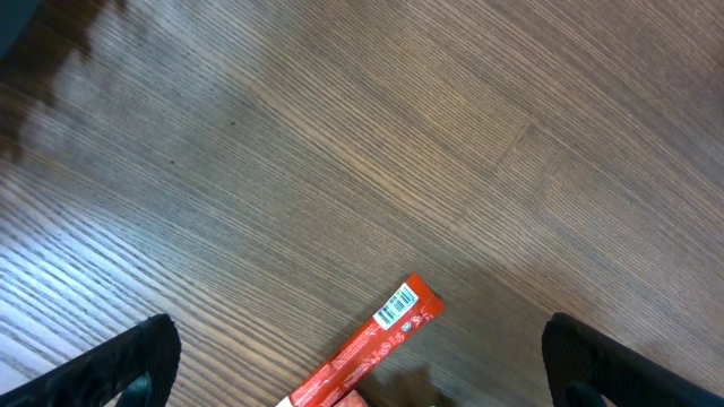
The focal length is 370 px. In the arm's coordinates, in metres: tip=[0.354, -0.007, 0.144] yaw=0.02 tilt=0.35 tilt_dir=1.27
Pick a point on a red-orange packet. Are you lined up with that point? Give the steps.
Red-orange packet: pixel (413, 305)
Spot straight below the gripper: (336, 225)
Offset right in the image ≈ 0.053 m
Offset up in the image ≈ -0.057 m
Image right, in the arm's axes = (cos(yaw), sin(yaw)) = (cos(0.02), sin(0.02)) = (1.000, 0.020)
Image up, in the arm's axes = (-sin(yaw), cos(yaw)) = (-0.020, 1.000)
Move = offset right × image right + offset up × image up = 0.053 × (1.000, 0.020) + (-0.057) × (-0.020, 1.000) = (0.054, -0.056) m
Goal = tip + move = (0.354, -0.007) + (0.054, -0.056) = (0.408, -0.063) m
Distance to move = √(0.054² + (-0.056)²) = 0.078 m
Lined up (within 0.02 m)? 0.078 ≥ 0.02, so no
